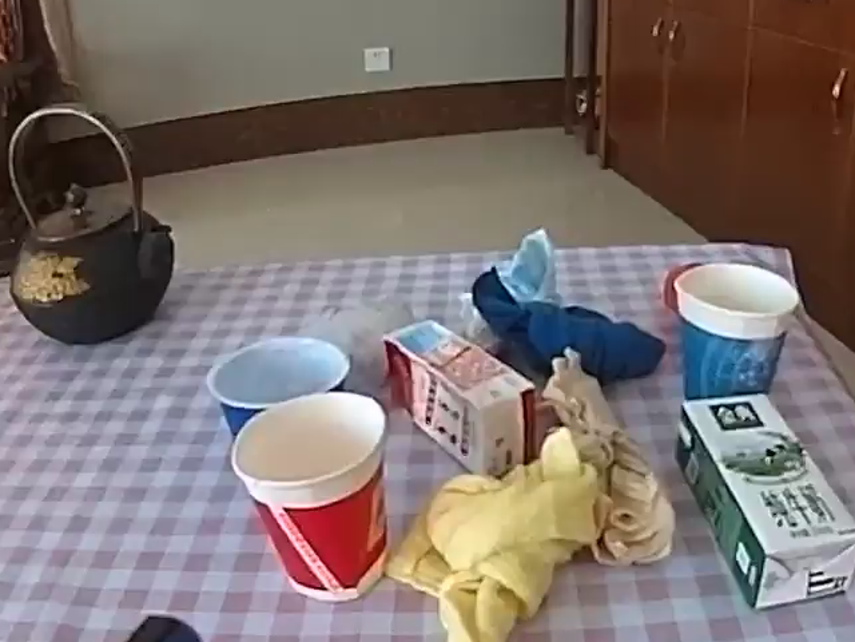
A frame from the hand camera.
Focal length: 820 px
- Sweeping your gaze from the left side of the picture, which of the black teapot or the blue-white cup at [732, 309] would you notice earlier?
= the black teapot
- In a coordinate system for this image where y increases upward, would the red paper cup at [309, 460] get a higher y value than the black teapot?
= no
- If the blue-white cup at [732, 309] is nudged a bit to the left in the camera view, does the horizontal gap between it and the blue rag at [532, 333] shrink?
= yes
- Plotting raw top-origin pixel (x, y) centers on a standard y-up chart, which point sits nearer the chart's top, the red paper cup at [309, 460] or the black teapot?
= the red paper cup
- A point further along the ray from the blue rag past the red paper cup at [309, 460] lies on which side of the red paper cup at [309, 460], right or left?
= left
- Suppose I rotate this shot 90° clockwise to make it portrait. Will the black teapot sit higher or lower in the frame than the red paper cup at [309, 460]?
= higher
